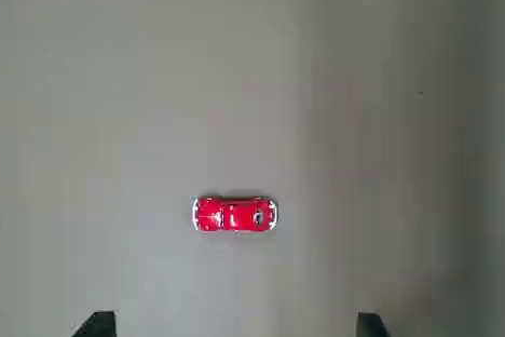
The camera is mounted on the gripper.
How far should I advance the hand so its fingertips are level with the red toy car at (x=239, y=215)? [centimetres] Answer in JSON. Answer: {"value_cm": 41.8}
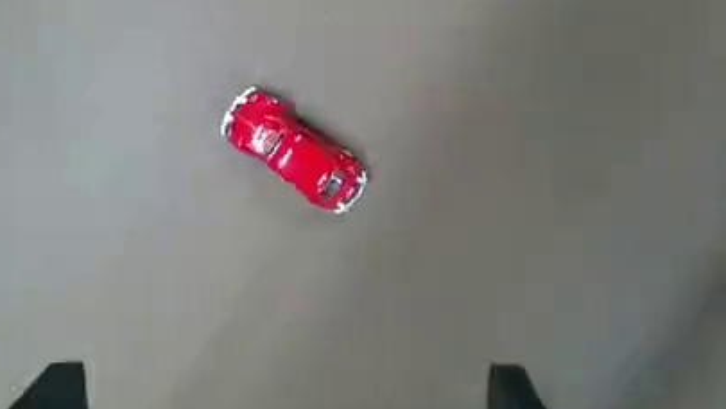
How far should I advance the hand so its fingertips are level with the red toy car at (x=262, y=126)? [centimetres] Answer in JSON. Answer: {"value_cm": 36.1}
